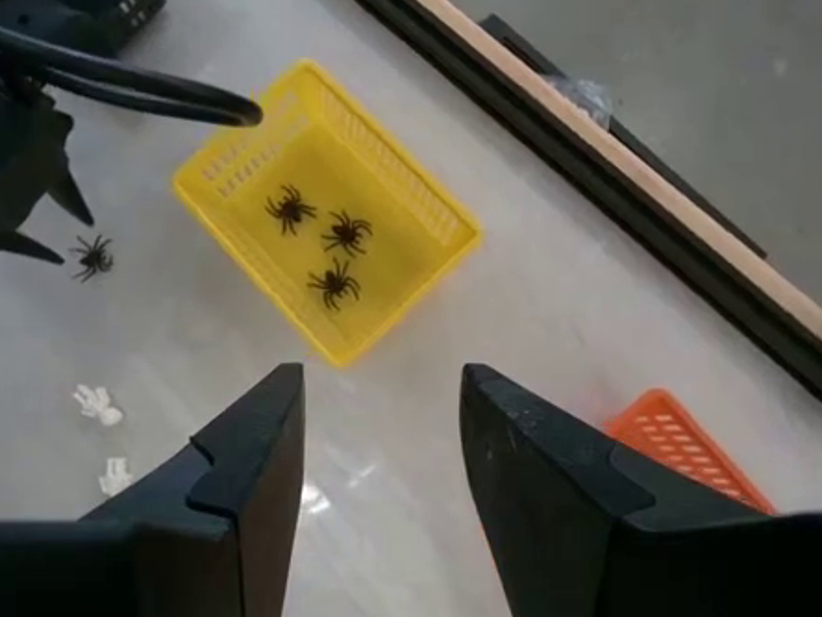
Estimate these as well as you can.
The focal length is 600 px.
To line the hand up with the yellow basket @ (319, 149), how far left or right, and how far up or down? Report lengths in m. Use signs: + is right and down. -0.024, -0.007
From the hand camera, give the orange basket @ (658, 428)'s vertical offset from the gripper centerline. Report lengths in m. Use signs: + is down. 0.132
The yellow basket @ (319, 149): still ahead of the fingertips after they advance 0.4 m in the direction they face? Reply YES or NO. NO
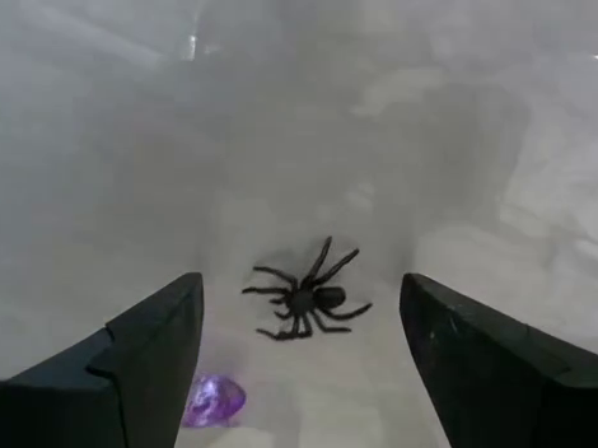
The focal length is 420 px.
To line the hand up with the small purple flared plastic trinket, how far left or right, and how far up or down? Report lengths in m. Use signs: + is right and down. -0.029, 0.040
